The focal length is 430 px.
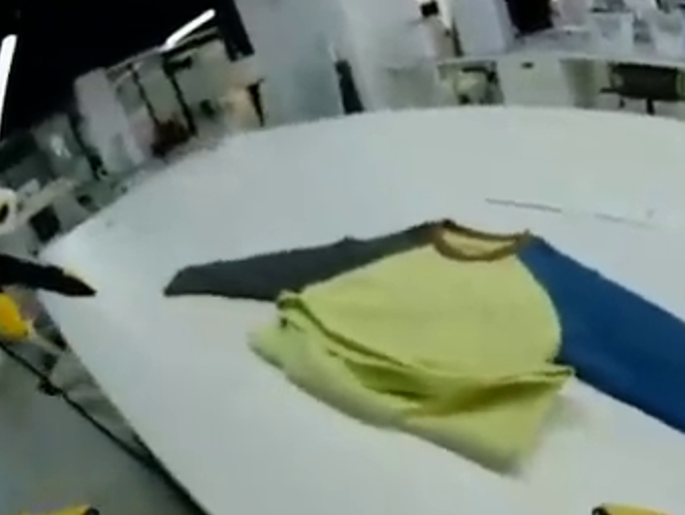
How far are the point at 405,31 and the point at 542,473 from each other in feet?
9.432

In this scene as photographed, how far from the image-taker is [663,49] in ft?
5.320

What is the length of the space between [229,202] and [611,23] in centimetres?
215.6

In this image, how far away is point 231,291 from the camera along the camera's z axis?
0.624m

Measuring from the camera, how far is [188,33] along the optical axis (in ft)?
16.866

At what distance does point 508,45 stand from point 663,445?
2680 mm

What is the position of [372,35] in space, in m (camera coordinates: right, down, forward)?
(0.214, -1.636, 2.831)

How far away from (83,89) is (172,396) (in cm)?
605.7

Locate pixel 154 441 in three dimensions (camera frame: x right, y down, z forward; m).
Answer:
(-0.205, 0.192, 0.400)

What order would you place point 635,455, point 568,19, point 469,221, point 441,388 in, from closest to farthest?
point 635,455, point 441,388, point 469,221, point 568,19

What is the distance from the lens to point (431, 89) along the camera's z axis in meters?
3.251

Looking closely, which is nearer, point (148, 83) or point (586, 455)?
point (586, 455)

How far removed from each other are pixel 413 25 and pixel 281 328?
8.694 ft

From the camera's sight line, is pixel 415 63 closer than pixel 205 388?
No

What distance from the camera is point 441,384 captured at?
331mm

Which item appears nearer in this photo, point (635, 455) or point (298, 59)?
point (635, 455)

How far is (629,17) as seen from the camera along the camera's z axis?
162.3cm

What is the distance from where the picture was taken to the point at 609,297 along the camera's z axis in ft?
1.258

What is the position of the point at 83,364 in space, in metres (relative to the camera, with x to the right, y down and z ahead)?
(-0.423, 0.159, 0.592)

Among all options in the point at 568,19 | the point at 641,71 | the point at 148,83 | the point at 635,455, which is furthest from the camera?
the point at 148,83

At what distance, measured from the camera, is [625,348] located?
322mm

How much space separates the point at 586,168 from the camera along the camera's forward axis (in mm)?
660

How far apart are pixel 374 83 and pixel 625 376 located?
9.578ft
